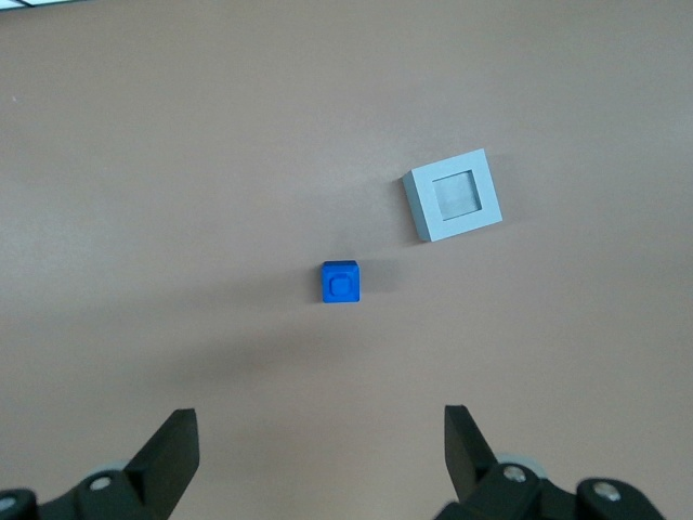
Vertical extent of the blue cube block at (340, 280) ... 7.5 cm
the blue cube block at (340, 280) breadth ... 4.5 cm
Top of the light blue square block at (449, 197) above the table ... 7.9 cm
